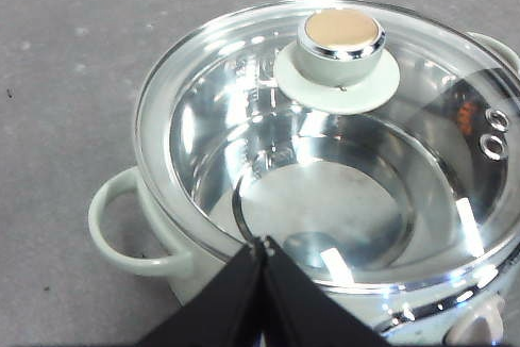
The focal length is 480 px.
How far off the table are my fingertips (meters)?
0.227 metres
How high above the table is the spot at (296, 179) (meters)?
0.022 metres
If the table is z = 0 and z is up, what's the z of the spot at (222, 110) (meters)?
0.098 metres
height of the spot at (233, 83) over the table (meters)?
0.111 metres
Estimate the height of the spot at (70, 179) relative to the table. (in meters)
0.000 metres
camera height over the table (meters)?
0.345 metres
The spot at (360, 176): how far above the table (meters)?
0.024 metres
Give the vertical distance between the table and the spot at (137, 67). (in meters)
0.000 metres
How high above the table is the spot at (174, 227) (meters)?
0.132 metres
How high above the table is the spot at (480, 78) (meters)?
0.135 metres
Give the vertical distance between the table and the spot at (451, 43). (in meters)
0.138 metres
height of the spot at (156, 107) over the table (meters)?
0.134 metres
